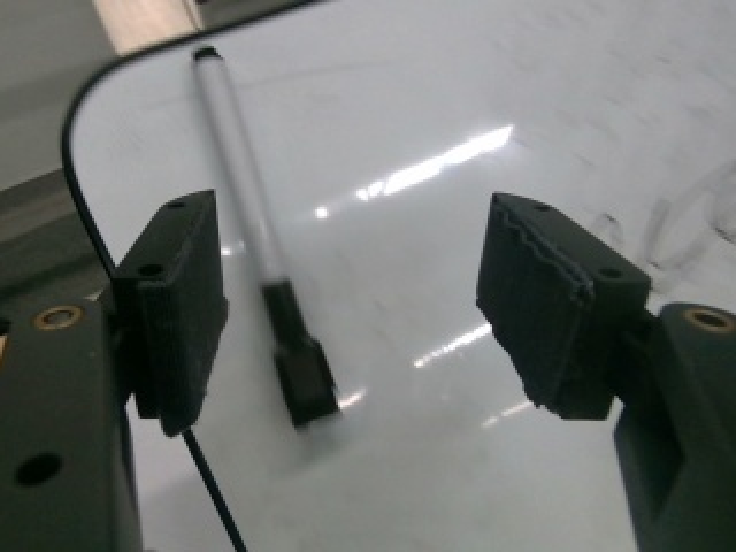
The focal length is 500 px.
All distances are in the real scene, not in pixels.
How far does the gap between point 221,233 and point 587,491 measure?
158 mm

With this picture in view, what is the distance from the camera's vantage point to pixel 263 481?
15.6 centimetres

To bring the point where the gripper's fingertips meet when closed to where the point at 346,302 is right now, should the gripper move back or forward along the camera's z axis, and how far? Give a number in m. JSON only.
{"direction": "forward", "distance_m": 0.058}

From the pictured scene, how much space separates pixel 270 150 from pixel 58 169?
1.510 meters

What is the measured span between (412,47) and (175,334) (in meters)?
0.141

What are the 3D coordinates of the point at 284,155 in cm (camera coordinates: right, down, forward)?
(-2.8, -4.0, 16.3)

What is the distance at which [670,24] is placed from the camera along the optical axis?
207 millimetres

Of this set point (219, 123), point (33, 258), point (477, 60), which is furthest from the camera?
point (33, 258)

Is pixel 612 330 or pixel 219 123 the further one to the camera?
pixel 219 123

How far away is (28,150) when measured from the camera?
128.3 cm

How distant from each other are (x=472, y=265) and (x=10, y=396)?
0.147 meters

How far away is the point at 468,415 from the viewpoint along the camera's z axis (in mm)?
176

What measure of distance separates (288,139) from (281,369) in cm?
7.5

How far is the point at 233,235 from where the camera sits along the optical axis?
0.157m

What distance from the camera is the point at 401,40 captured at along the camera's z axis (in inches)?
6.94

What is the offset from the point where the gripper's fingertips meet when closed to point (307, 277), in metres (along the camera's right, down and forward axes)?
(-0.015, 0.005, 0.055)

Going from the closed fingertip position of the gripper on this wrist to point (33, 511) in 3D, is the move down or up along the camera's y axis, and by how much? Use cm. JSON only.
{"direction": "down", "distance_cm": 2.8}

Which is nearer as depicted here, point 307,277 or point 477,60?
point 307,277

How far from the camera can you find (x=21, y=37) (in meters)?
1.105

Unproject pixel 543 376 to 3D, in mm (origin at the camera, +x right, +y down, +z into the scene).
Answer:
(32, 18, 93)

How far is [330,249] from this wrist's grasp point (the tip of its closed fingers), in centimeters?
5.9

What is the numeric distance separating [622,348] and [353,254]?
9.7 centimetres

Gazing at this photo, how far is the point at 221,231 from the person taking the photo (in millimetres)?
156

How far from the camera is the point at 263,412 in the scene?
0.157 m

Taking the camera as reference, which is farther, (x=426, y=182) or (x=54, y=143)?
(x=54, y=143)

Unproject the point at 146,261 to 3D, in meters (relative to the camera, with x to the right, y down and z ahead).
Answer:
(-0.037, -0.003, 0.081)

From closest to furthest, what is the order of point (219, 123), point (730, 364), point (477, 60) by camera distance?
point (730, 364)
point (219, 123)
point (477, 60)
